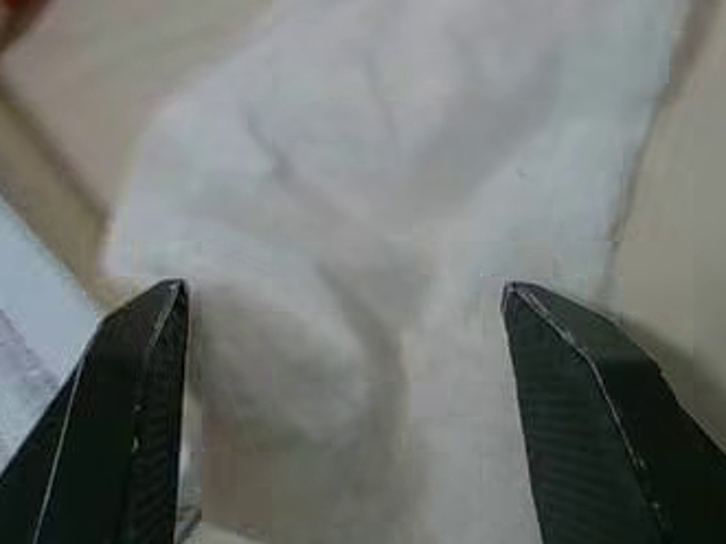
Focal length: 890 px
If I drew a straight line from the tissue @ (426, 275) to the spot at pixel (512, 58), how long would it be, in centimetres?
3.2
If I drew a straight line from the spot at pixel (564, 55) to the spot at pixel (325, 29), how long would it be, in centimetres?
3.6
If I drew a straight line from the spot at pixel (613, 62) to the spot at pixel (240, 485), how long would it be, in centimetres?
7.5
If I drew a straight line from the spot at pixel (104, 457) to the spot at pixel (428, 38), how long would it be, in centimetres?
7.6
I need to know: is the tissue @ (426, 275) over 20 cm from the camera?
No.
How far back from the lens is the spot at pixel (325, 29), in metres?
0.134
